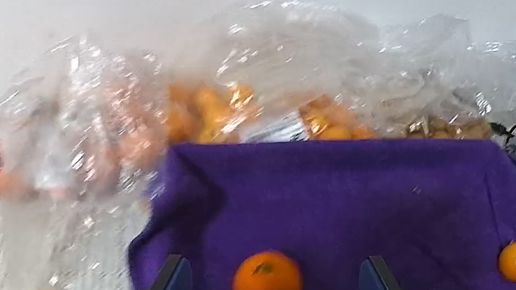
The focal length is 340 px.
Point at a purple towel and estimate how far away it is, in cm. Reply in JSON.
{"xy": [336, 212], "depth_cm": 27.2}
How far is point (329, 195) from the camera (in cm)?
28.4
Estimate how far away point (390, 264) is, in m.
0.242
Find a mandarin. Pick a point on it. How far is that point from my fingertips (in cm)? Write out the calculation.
Where the fingertips would meet: pixel (275, 263), depth ≈ 13.1 cm
Mandarin: pixel (266, 283), depth ≈ 19.2 cm
Ahead = object depth − fingertip depth = 19.2 − 13.1 = 6.1 cm
Right of the fingertips ≈ -0.5 cm
Down from the fingertips ≈ 2.9 cm
Distance = √(ahead² + right² + down²) = √(6.1² + (-0.5)² + 2.9²) = 6.8 cm
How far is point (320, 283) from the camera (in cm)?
22.8
